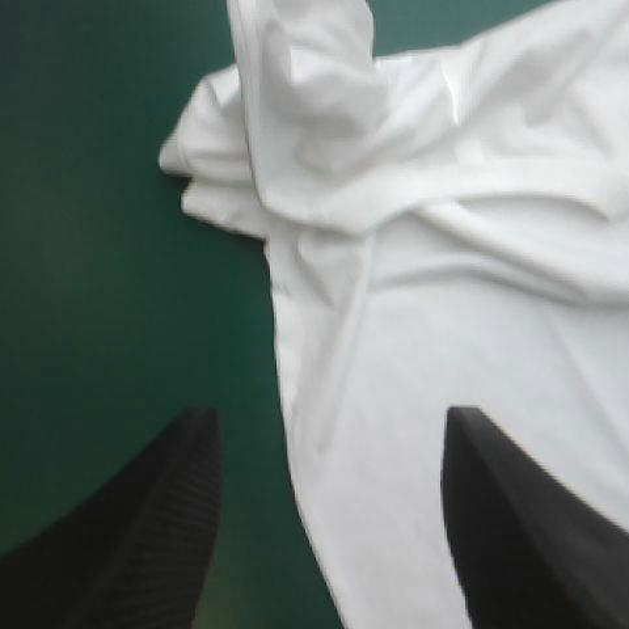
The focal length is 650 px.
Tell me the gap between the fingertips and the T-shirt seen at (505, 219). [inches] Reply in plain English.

Measured from the fingertips, the T-shirt seen at (505, 219) is 9.9 in away.

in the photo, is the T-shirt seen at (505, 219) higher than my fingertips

Yes.

